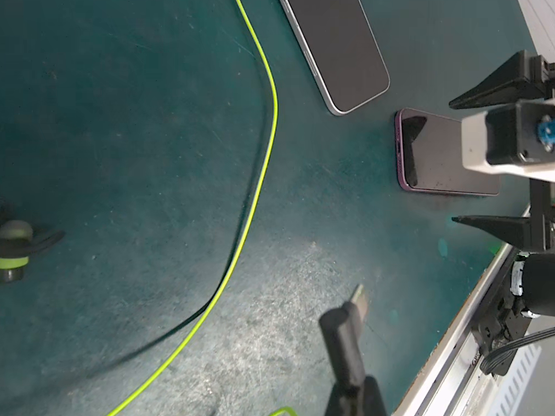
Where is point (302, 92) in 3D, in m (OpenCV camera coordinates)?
(0.021, -0.081, 0.274)

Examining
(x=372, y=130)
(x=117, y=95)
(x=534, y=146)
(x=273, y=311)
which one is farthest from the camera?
(x=372, y=130)

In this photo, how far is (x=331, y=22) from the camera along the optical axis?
0.284 metres

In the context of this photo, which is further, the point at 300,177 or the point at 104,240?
the point at 300,177

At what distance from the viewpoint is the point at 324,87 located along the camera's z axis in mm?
277

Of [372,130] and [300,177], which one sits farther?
[372,130]

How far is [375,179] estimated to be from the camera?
0.298m

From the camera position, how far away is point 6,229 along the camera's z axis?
7.47 inches

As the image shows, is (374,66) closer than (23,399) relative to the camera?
No

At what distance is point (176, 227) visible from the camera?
0.229 metres

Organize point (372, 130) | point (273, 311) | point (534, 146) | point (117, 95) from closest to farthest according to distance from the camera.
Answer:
1. point (534, 146)
2. point (117, 95)
3. point (273, 311)
4. point (372, 130)

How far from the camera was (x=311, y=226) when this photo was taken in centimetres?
26.8

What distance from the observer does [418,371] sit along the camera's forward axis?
303mm

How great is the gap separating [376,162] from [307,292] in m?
0.117

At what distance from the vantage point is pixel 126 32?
0.226 metres

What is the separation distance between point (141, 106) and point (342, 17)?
168 mm

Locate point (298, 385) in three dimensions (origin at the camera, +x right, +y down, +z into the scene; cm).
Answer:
(1.7, 11.1, 25.3)

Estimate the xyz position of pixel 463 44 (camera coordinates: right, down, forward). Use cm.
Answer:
(20.5, -17.1, 37.1)

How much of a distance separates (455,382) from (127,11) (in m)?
0.369

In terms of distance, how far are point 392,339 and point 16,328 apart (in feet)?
0.777

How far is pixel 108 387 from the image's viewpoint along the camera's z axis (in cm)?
20.9

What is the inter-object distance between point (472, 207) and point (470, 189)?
0.021 meters
